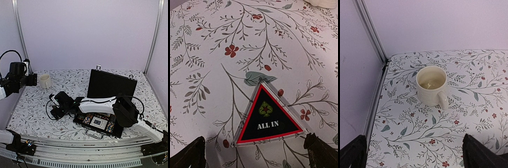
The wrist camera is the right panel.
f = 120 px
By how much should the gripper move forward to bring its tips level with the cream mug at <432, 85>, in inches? 11.5 in
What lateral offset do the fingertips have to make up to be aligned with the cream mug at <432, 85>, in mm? Right: 59 mm
